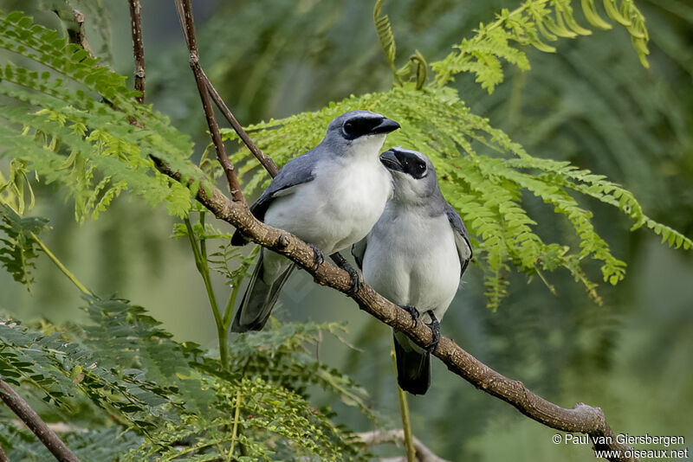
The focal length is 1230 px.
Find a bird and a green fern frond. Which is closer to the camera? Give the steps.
Bird: at (416, 257), depth ≈ 109.1 cm
Green fern frond: at (480, 184), depth ≈ 98.9 cm
Depths: 98.9 < 109.1
Answer: green fern frond
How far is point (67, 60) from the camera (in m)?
0.704
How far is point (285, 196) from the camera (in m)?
0.977
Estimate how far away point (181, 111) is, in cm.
139.9
